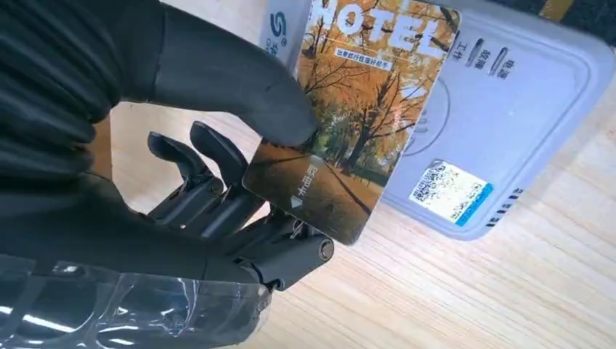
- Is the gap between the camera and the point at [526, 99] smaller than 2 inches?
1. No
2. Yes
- 1.
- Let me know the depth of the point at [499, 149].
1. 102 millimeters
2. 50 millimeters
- 1.
